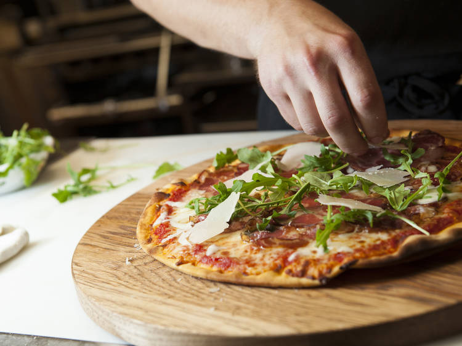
Edge to edge, the arugula sprig at pixel (85, 184) spans 30 millimeters.
The depth of the arugula sprig at pixel (85, 184) is 752 millimeters.
The object referred to as the arugula sprig at pixel (85, 184) is roughly 90 millimeters long.
The longest measurement of the shaved cheese at pixel (346, 203) is around 49 millimeters.
The shaved cheese at pixel (346, 203) sits 501 millimeters from the camera.
